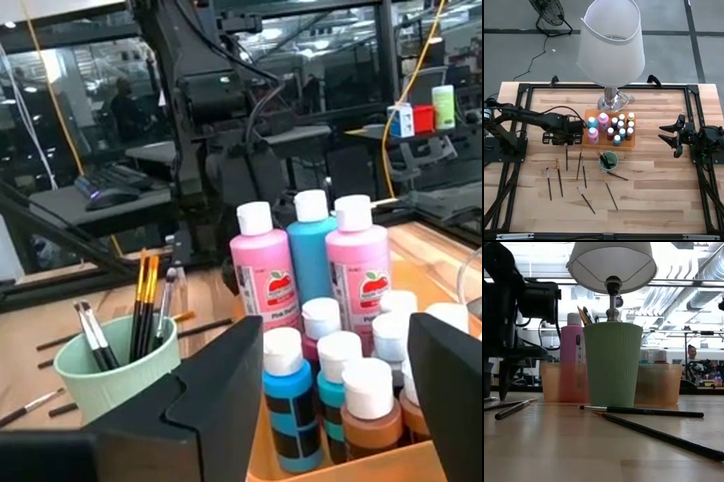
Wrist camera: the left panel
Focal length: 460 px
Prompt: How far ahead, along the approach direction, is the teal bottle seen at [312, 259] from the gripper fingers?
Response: 10.3 inches

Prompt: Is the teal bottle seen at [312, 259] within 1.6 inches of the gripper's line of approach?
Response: no

